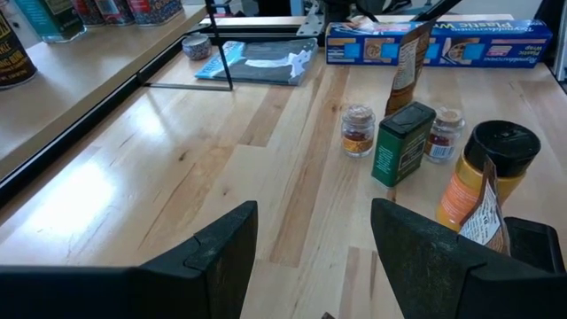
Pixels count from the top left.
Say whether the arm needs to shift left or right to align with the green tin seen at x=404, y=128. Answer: right
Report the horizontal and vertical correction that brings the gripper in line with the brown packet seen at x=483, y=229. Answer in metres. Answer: right 0.125 meters, then down 0.054 meters
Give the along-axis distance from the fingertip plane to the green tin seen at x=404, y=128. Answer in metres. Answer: 0.179 meters
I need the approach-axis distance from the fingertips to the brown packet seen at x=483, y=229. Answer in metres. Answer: 0.071 meters
